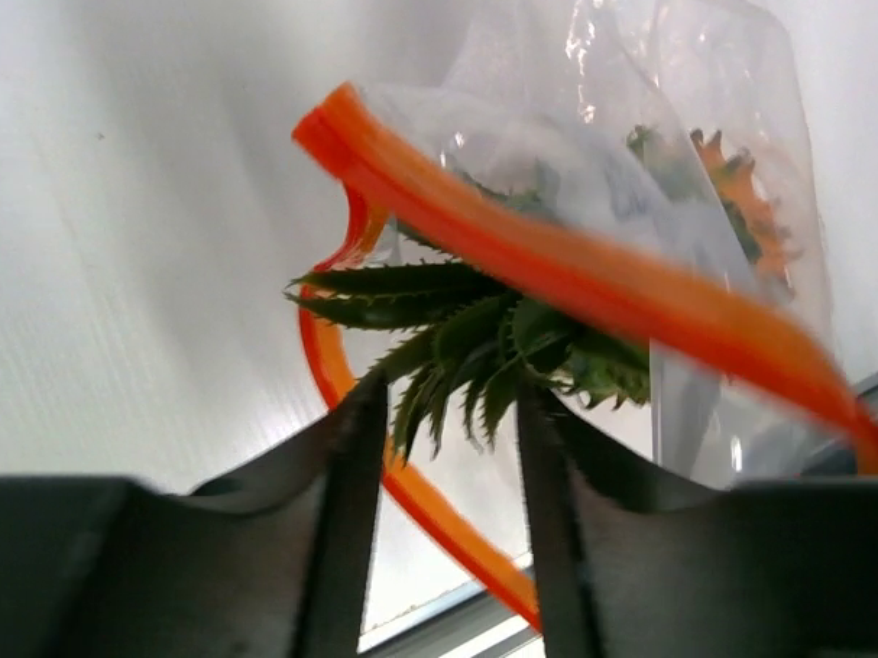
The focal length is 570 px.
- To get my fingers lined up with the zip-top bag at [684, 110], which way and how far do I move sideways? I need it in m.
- 0.123 m right
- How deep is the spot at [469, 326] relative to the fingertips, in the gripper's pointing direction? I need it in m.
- approx. 0.008 m
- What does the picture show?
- Black gripper fingers are in front of an open clear plastic bag with an orange rim, holding spiky green plant-like items, on a white surface.
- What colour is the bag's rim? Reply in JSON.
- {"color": "orange"}
